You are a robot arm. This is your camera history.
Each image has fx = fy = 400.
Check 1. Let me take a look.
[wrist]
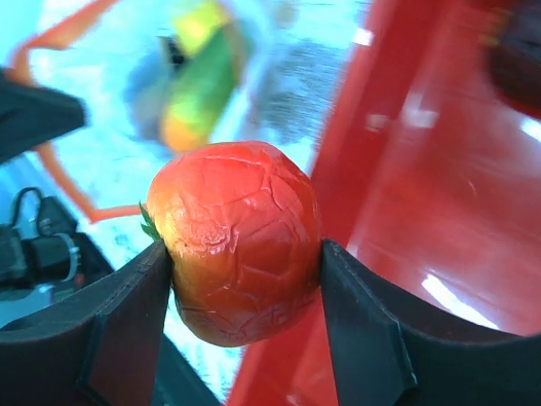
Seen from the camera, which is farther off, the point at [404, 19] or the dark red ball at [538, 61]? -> The point at [404, 19].
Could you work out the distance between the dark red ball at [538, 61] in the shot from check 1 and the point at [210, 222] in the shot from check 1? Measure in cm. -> 17.6 cm.
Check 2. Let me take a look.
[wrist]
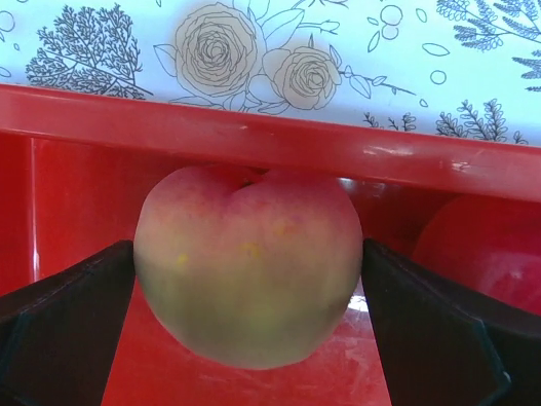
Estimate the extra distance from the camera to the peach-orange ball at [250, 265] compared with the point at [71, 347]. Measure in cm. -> 2.2 cm.
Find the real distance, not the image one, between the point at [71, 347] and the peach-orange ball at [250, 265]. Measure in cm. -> 5.1 cm.
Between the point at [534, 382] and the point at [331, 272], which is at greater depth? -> The point at [331, 272].
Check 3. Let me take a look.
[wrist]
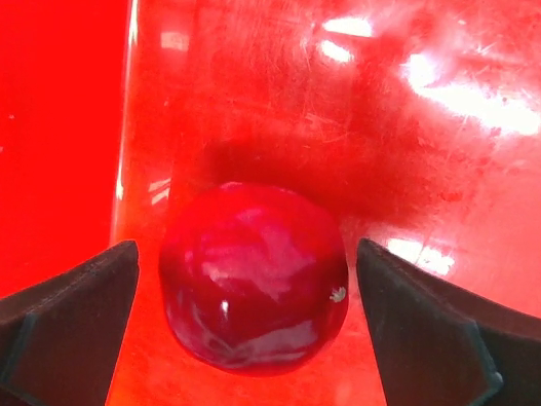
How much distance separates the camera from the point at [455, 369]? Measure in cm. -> 8.0 cm.
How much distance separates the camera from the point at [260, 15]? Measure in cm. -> 17.2 cm.
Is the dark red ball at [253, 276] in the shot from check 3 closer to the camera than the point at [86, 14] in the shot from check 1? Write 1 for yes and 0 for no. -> 1
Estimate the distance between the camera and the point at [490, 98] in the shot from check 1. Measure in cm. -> 25.7 cm.
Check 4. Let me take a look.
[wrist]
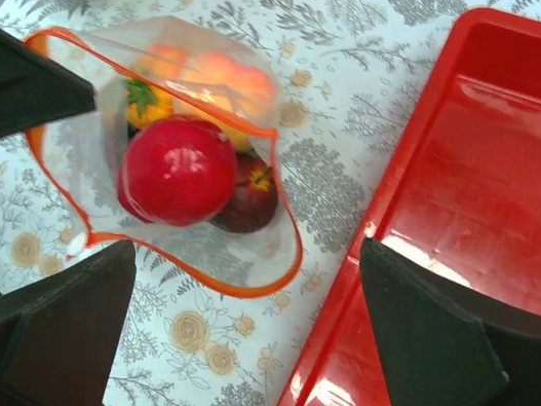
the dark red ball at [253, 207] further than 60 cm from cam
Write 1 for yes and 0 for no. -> 0
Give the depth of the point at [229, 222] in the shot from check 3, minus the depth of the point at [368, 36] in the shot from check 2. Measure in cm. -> -2.6 cm.
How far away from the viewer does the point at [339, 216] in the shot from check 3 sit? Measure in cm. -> 19.0 cm.
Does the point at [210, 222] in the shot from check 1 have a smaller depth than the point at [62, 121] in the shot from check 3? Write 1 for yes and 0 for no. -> 1
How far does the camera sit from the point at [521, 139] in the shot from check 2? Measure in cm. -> 17.4 cm.
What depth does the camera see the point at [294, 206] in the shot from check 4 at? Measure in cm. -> 39.3 cm.
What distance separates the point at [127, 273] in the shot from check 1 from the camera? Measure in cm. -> 10.5 cm.
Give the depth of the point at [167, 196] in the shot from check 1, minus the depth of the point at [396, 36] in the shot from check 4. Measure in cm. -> -26.7 cm.
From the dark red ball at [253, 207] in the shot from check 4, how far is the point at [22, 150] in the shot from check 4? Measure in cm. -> 33.4 cm.
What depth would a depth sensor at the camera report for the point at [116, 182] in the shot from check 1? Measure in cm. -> 48.4 cm.
